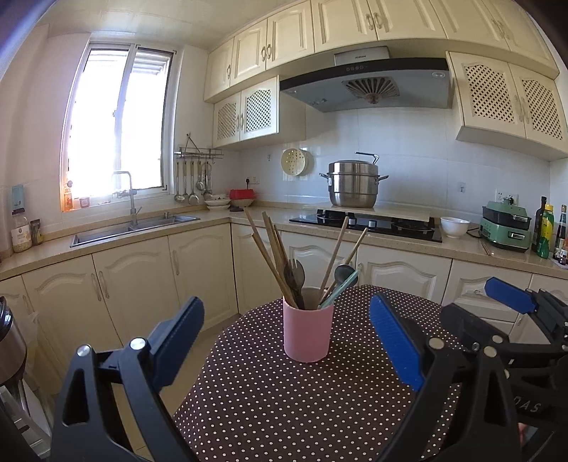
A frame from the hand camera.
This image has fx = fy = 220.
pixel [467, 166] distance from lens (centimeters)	89.4
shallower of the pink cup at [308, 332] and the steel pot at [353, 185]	pink cup
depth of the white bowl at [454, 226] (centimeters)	73.9
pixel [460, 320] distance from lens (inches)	3.5
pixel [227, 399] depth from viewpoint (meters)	0.239
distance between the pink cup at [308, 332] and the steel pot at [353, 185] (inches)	35.3
